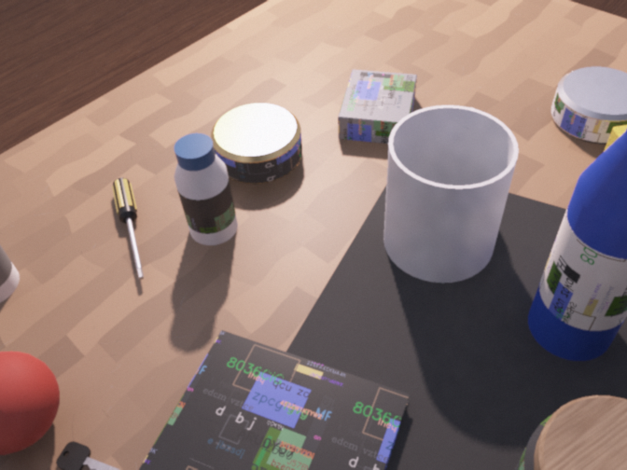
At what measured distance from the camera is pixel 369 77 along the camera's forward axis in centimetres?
64.0

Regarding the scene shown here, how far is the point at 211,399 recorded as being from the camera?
16.86 inches

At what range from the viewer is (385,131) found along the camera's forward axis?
601mm

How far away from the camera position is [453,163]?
20.36 inches

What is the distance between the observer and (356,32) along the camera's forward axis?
0.751m

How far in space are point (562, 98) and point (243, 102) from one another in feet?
1.058

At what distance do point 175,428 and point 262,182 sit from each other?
0.803 feet

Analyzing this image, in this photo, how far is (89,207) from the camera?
57.4 cm

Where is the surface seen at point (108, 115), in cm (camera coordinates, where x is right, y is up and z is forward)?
(-21.9, 12.8, 66.6)

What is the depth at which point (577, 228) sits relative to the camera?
37.1 cm

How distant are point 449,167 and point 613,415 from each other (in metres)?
0.254

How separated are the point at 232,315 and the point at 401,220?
15.0 cm

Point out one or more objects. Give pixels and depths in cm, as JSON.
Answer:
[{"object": "screwdriver", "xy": [127, 214], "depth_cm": 54.6}, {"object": "can", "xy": [257, 143], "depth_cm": 56.9}, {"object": "bottle", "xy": [204, 190], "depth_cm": 48.8}]

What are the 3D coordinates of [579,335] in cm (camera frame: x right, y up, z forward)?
(18.1, -6.8, 42.2)

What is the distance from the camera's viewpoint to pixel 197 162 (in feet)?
1.555
